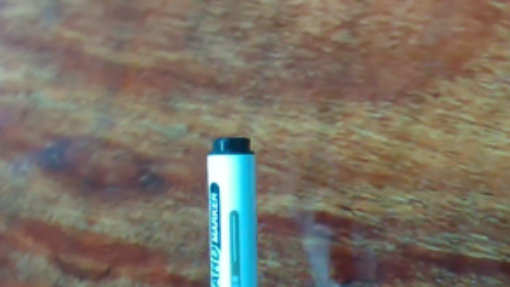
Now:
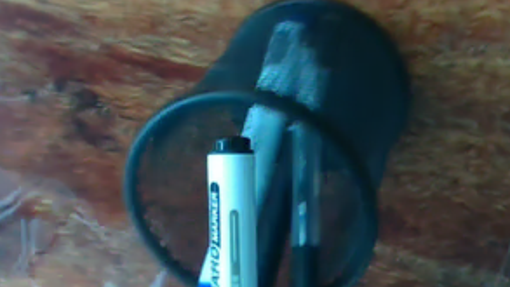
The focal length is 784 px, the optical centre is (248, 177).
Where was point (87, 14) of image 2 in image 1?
[389, 217]
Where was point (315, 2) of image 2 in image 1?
out of view
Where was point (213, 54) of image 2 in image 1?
out of view
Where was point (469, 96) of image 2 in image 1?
out of view
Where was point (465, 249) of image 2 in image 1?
out of view
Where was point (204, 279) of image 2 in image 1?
out of view
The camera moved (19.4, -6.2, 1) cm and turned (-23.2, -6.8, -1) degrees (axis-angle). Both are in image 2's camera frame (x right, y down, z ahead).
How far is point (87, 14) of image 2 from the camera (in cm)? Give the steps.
Match in image 1: (389, 217)
Lens distortion: small
Corrected for the turn = (389, 217) rotated by (23.2, 6.8, 1) degrees = (504, -113)
Disparity in x = 504 - 87 = 417 px
Pixels from centre = 504 - 248 = 256 px
Depth = (focal length × move right - pixels from centre × move ahead) / disparity = (784 × 19.4 - 256 × 1) / 417 = (15209.6 - 256) / 417 = 14953.6 / 417 = 35.9 cm
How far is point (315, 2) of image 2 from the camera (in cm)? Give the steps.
Match in image 1: out of view, so can't triangulate
Estimated depth ≈ 31.9 cm
